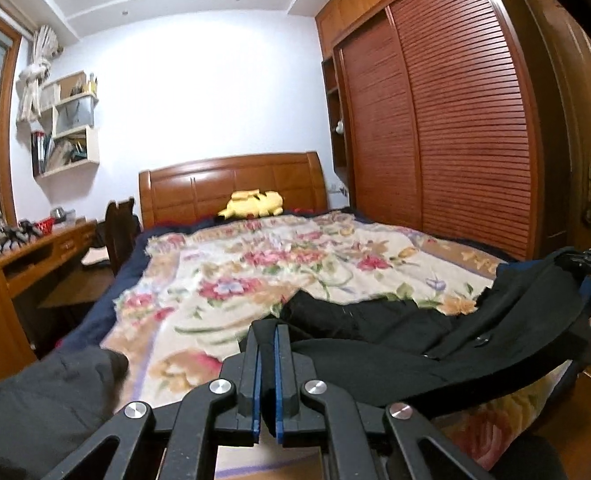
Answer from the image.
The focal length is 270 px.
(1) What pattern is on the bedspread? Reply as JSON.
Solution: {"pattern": "floral"}
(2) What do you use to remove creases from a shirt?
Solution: An iron
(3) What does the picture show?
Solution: A bedroom with a wooden bed, a large wardrobe, a desk and wall shelves, seen from behind a black gripper with dark clothing in front of it.
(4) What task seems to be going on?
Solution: The gripper seems to be handling a piece of black clothing on the bed.
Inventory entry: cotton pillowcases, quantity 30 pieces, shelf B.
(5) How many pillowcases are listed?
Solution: The entry lists 30 pieces.
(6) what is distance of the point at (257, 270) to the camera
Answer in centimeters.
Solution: 96.6
